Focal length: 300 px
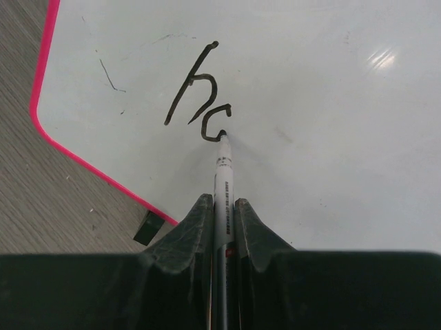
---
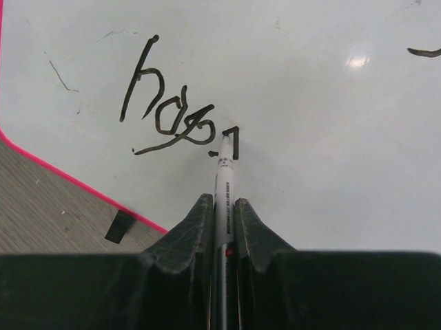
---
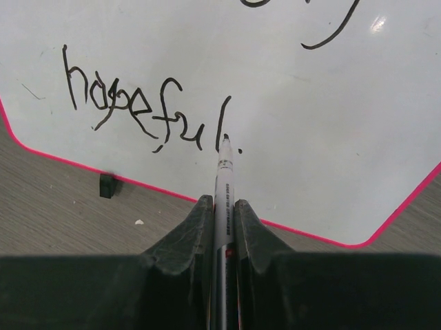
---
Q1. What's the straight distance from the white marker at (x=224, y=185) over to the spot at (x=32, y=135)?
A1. 28.2 cm

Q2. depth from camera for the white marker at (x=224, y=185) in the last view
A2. 14.8 cm

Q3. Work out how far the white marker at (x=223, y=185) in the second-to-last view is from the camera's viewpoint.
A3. 14.7 cm

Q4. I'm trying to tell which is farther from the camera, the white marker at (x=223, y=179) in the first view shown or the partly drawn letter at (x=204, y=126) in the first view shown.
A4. the partly drawn letter

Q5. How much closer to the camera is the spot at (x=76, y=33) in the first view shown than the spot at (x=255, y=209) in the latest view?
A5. 14.8 cm

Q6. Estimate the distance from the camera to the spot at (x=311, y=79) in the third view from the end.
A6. 15.7 cm

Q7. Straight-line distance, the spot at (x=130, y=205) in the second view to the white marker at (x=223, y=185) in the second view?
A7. 13.1 cm

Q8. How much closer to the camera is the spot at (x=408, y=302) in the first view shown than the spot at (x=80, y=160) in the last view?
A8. 31.2 cm

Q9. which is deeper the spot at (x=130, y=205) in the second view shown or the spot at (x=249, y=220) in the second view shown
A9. the spot at (x=130, y=205) in the second view shown

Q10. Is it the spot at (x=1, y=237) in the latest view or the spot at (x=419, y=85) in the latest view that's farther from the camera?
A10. the spot at (x=1, y=237) in the latest view

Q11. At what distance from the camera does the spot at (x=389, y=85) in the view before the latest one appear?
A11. 15.2 cm

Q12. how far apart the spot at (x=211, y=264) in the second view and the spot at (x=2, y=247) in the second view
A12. 23.4 cm

